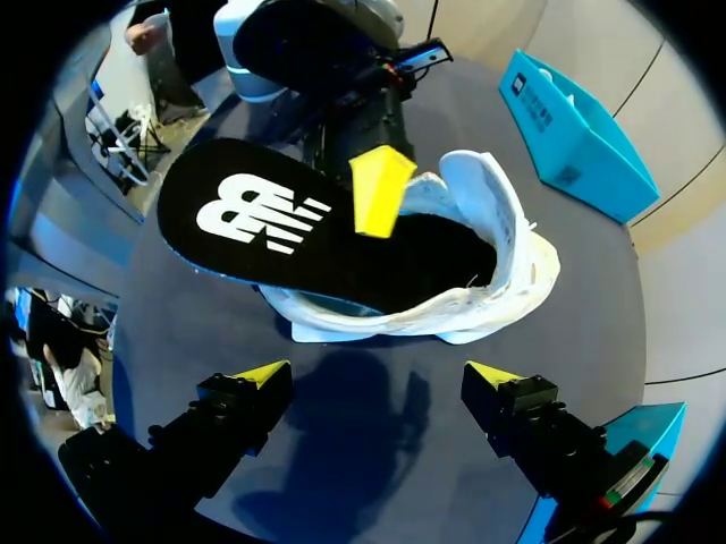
1. How far is the spot at x=317, y=184 to the spot at x=380, y=178? [mm] No need to be exact.
Approximately 28 mm
2. how far away is the spot at x=292, y=271 from the camera in this shot
[mm] No need to be exact.
Approximately 89 mm
3. the depth at the spot at x=380, y=178? [mm] No need to be exact.
Approximately 98 mm
4. What distance is the spot at x=292, y=134 from the camera at? [mm] No need to be exact.
Approximately 142 mm
5. Range to the spot at x=368, y=445? [mm] No need to be exact.
Approximately 189 mm
6. Of the two, the spot at x=317, y=184 and the spot at x=379, y=305, which is closest to the camera?
The spot at x=317, y=184
7. Find the distance between the spot at x=383, y=424 and the camera. [mm] No need to be exact.
Approximately 197 mm
8. What's the length of the vector from the spot at x=292, y=134 to the spot at x=368, y=445? [mm] No need to be exact.
Approximately 275 mm
